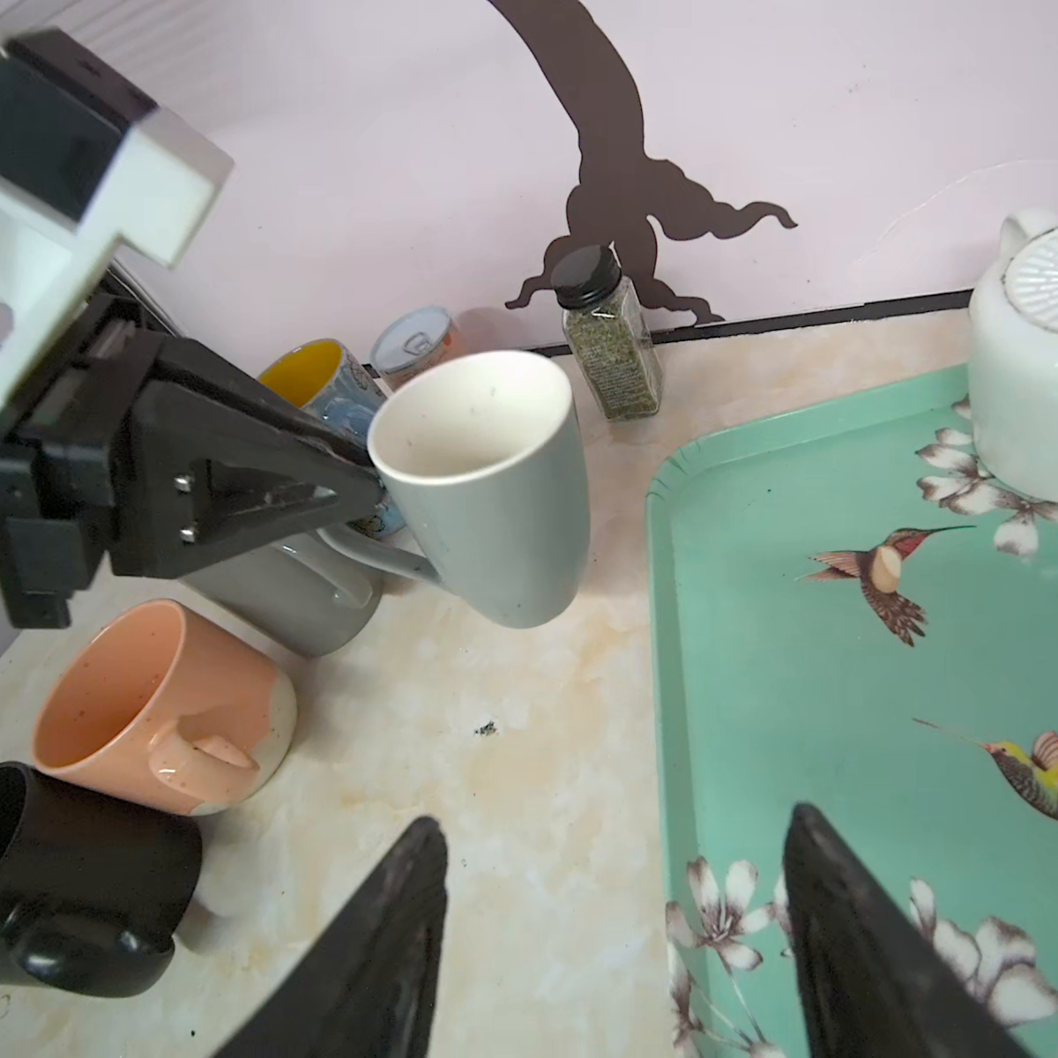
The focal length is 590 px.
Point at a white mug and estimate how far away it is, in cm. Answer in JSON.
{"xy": [473, 443], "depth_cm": 27.7}
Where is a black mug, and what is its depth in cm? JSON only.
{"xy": [39, 887], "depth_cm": 26.3}
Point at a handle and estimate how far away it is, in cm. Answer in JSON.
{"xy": [74, 949], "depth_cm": 24.9}
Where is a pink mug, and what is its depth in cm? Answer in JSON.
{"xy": [168, 714], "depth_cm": 28.7}
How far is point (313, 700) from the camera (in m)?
0.38
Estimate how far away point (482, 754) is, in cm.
31.3
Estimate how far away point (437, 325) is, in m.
0.48
